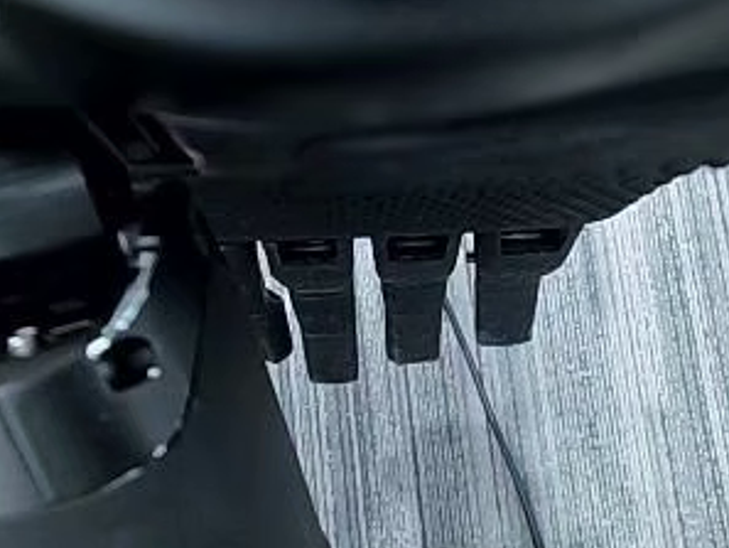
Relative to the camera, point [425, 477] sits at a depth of 60 centimetres.
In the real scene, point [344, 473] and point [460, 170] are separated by 58 centimetres, point to point.
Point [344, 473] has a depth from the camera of 62 centimetres.
